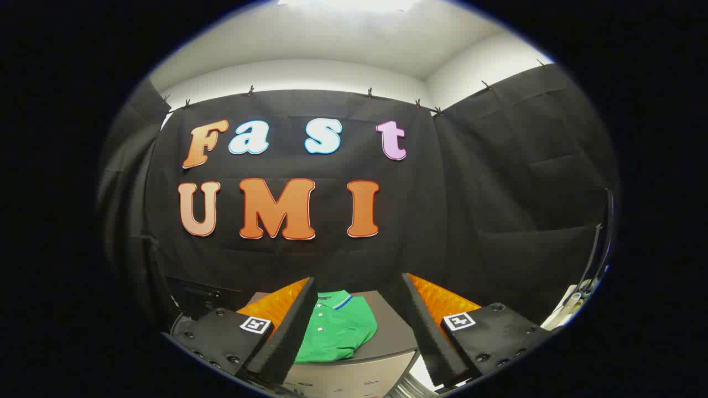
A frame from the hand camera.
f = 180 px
The estimated depth of pixel 248,235 from the camera is 76 centimeters.
The Euclidean distance from pixel 248,235 to pixel 220,253 measures 24 centimeters.
The distance between the lens and pixel 489,250 is 77 centimeters.
Pixel 267,256 appears at a camera distance of 78 centimeters.
Pixel 396,83 sits deeper in the scene than pixel 220,253, by 71 centimeters.
The estimated depth of pixel 248,266 from the camera is 75 centimeters.
The 3D distance between pixel 225,279 and pixel 248,266 comes to 22 centimeters.
From the look of it, pixel 225,279 is 69 centimeters from the camera.
